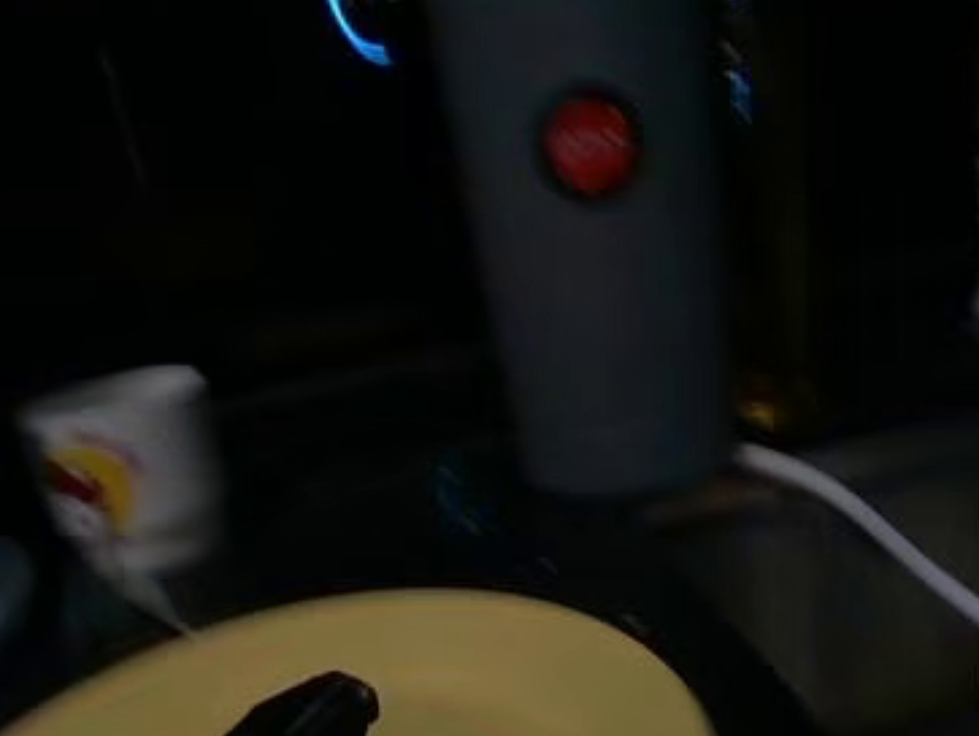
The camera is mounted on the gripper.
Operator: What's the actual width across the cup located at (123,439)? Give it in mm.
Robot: 73 millimetres
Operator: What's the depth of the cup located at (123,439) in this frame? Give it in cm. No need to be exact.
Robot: 47 centimetres
